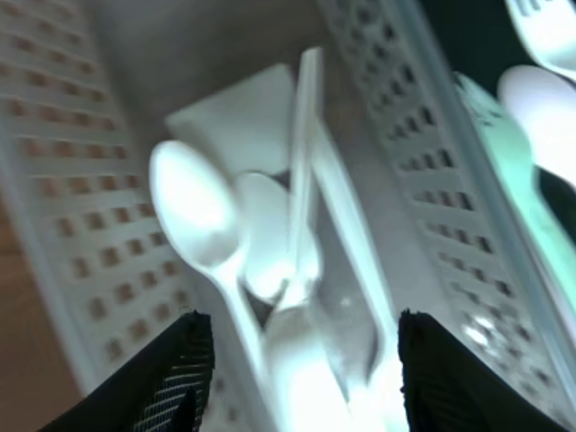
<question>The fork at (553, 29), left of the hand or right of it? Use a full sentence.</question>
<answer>Horizontally, the fork at (553, 29) is offset from the gripper to the right.</answer>
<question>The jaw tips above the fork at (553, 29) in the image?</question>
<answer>No.</answer>
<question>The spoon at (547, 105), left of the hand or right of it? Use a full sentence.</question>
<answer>Horizontally, the spoon at (547, 105) is offset from the gripper to the right.</answer>
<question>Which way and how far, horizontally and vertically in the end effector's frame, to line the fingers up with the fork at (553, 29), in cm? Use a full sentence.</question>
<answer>To line the gripper up with the fork at (553, 29) in its own frame, it should move 10.9 cm right and 3.8 cm up.</answer>
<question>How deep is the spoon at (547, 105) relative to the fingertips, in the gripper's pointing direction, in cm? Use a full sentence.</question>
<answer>In the pointing direction, the distance still to close between the jaws and the spoon at (547, 105) is 12.0 cm.</answer>
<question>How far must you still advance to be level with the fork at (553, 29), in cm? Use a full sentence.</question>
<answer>The forward distance from the fingertips along the approach axis to the fork at (553, 29) is 13.8 cm.</answer>
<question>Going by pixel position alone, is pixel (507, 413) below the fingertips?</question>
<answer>Yes.</answer>
